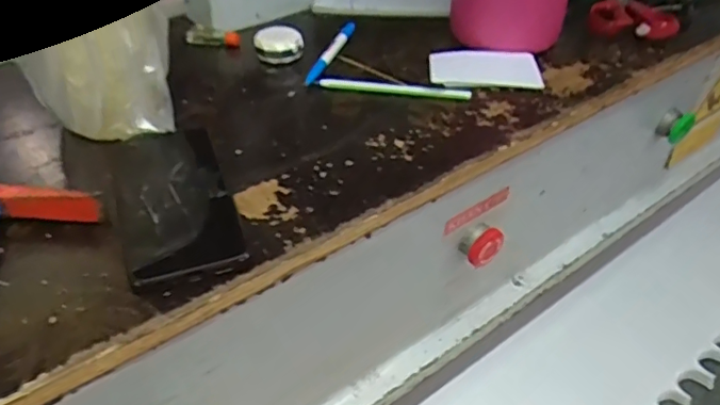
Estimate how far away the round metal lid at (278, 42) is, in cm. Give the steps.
Edges: (253, 45), (304, 45)
Physical size across the view ~ 5.1 cm
Size in the image = 304 - 253 = 51 px
Focal length ~ 620 px
Distance from the camera = focal length * physical size / size in the image = 620 * 5.1 / 51 = 62.0 cm
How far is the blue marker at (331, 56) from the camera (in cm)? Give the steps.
Edges: (354, 22), (305, 85)
Physical size across the view ~ 8.1 cm
Size in the image = sqrt((354 - 305)**2 + (85 - 22)**2) = 80 px
Distance from the camera = focal length * physical size / size in the image = 620 * 8.1 / 80 = 62.8 cm
